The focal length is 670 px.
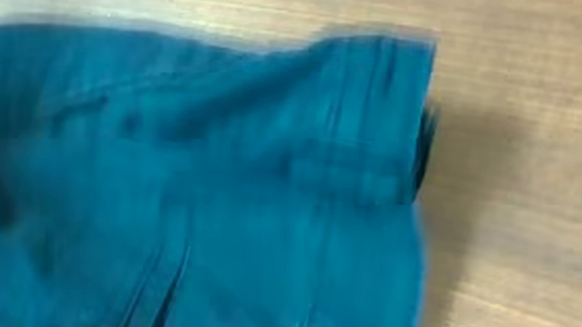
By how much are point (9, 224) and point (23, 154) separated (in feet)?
0.11

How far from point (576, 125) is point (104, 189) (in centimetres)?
18.6

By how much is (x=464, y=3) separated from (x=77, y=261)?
0.627ft

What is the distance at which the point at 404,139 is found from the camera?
9.30 inches

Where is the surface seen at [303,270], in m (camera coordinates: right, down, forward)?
(0.004, 0.039, 0.247)

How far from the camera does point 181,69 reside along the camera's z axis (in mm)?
289

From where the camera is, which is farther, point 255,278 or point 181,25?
point 181,25

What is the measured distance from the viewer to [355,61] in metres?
0.24

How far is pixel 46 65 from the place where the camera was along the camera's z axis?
30.8 centimetres

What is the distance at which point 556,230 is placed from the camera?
9.60 inches

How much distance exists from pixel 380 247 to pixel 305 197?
1.28 inches

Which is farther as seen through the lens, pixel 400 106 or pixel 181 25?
pixel 181 25

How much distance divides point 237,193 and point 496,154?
3.88 inches

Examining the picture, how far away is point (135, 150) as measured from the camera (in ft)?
0.91

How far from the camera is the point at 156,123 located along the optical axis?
0.897 feet

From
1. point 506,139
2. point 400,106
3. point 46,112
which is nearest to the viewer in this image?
point 400,106

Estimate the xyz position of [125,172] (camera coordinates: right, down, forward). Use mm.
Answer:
(-70, 4, 278)

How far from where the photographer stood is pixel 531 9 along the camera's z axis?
0.27 metres

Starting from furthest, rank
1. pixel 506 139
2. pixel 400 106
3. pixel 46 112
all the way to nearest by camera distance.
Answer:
pixel 46 112, pixel 506 139, pixel 400 106

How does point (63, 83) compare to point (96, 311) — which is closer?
point (96, 311)

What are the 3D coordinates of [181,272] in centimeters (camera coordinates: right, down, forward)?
(-4.3, 4.3, 26.0)

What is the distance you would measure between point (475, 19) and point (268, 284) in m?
0.14

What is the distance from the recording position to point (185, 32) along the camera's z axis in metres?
0.31
